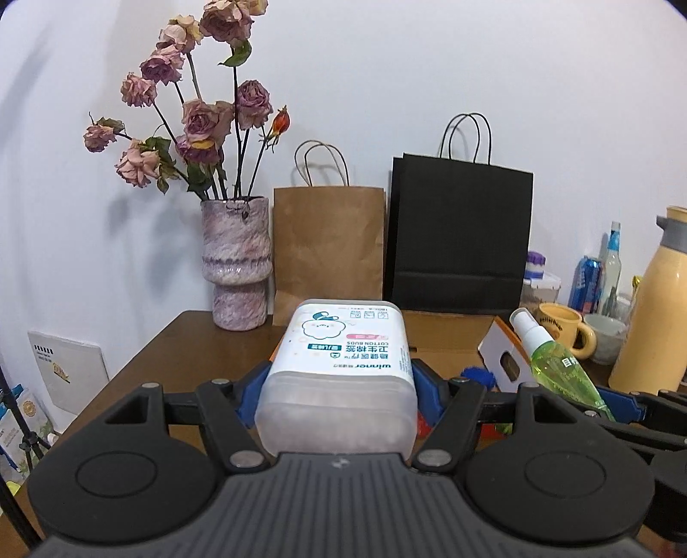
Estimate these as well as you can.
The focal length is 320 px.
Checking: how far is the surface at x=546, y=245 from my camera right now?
The estimated depth of the surface at x=546, y=245 from the camera is 64.1 cm.
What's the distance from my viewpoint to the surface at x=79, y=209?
The distance from the camera to the surface at x=79, y=209 comes out to 61.1 cm.
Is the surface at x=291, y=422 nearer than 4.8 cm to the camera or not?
No.
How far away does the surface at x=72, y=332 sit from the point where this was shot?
The distance from the camera to the surface at x=72, y=332 comes out to 71.8 cm.
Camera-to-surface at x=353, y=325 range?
In camera coordinates, the surface at x=353, y=325 has a depth of 14.5 cm.
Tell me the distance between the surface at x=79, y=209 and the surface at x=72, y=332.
Measured in 3D, the distance from the surface at x=79, y=209 to the surface at x=72, y=332 is 38.5 cm.
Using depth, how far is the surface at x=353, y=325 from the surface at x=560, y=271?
Measured in 3D, the distance from the surface at x=353, y=325 to the surface at x=560, y=271 is 74.4 cm.
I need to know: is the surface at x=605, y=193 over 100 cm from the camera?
No.
